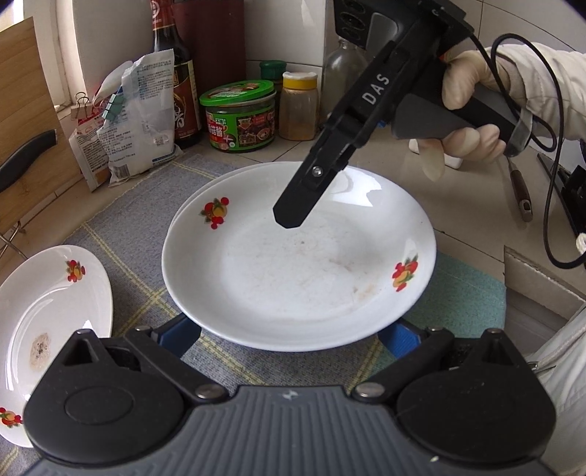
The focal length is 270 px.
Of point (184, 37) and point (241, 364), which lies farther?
point (184, 37)

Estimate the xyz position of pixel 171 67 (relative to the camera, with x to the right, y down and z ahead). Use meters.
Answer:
(-0.147, -0.222, 0.261)

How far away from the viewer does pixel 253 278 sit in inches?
6.67

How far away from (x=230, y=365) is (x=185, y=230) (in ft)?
0.302

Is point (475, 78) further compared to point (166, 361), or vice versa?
point (475, 78)

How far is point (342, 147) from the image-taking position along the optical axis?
0.113 metres

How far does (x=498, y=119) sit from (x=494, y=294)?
0.148m

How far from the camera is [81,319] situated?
0.165m

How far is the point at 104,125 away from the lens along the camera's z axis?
9.74 inches

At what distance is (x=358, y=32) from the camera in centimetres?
16.0

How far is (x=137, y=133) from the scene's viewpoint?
278 mm

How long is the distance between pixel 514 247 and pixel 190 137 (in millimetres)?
448

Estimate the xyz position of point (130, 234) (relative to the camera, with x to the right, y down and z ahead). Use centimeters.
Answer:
(-15.8, -1.2, 23.7)

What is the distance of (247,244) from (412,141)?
1.004ft

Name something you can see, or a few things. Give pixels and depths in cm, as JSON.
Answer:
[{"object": "top plate", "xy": [293, 271], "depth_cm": 17.7}]

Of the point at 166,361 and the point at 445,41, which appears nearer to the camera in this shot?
the point at 166,361

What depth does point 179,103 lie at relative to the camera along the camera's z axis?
308 mm

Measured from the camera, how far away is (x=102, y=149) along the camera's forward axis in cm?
28.0
